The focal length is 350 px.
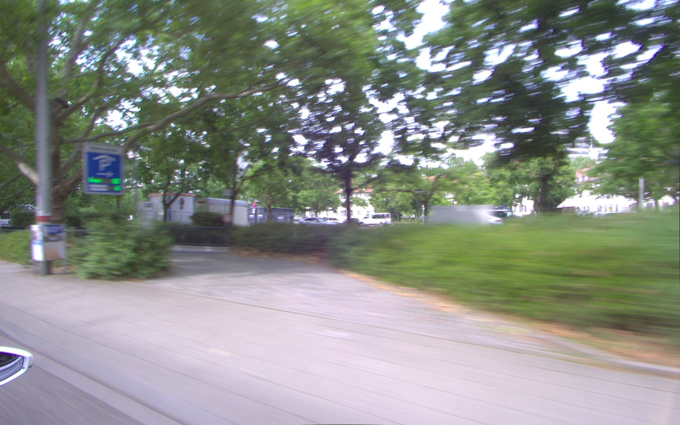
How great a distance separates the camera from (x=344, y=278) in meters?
8.19

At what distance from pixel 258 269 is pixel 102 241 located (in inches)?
154

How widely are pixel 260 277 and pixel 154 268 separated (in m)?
2.71

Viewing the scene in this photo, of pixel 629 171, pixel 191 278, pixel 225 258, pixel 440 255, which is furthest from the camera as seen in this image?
pixel 629 171

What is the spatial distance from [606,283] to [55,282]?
10.2m

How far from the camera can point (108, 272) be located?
8.08 metres

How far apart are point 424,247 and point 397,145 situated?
456 inches

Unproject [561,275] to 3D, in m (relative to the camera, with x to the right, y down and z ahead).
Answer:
(2.71, 0.66, 4.25)

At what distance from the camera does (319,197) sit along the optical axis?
4255cm

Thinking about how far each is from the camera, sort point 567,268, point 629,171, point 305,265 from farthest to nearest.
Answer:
point 629,171, point 305,265, point 567,268

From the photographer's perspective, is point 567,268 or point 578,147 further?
point 578,147

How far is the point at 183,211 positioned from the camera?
2781 centimetres

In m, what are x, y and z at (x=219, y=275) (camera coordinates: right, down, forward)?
(-3.16, 1.41, 9.03)

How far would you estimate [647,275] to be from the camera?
391cm

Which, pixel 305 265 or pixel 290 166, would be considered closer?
pixel 305 265

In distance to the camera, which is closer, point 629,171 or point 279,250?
point 279,250

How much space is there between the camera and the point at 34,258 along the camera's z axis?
29.3 feet

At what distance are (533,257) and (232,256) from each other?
450 inches

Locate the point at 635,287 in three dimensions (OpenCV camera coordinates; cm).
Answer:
(322, 71, 379)

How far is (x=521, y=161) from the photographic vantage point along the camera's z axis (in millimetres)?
12394

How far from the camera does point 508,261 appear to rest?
486 cm

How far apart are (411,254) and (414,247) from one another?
0.84m

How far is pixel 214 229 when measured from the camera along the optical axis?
722 inches
